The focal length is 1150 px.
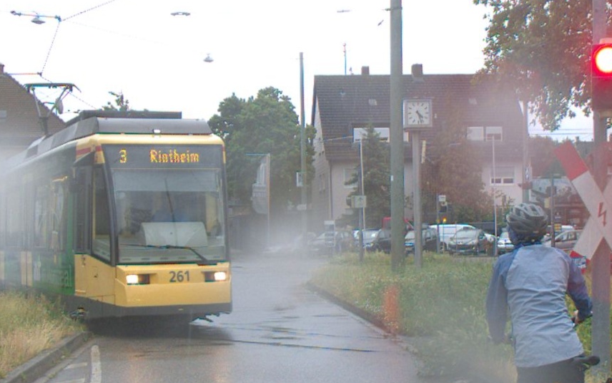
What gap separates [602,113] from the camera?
4300 centimetres

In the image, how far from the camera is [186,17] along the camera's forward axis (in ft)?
79.1

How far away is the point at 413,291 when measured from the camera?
19178 millimetres

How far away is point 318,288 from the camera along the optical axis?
105ft

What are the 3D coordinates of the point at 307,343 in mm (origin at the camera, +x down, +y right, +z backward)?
(1982, 12, -15756)

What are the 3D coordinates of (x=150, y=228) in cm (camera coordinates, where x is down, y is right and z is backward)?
(54, -238, -1758)

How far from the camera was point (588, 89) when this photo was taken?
1572 inches

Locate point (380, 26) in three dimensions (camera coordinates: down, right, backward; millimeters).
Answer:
(-3790, 1798, -28096)

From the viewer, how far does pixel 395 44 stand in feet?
86.8

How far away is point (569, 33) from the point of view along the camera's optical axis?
35087mm

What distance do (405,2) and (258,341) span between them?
1253 cm

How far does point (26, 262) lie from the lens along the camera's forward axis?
28.8 ft

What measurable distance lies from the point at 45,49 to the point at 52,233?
134cm

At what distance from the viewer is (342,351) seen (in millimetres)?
14375
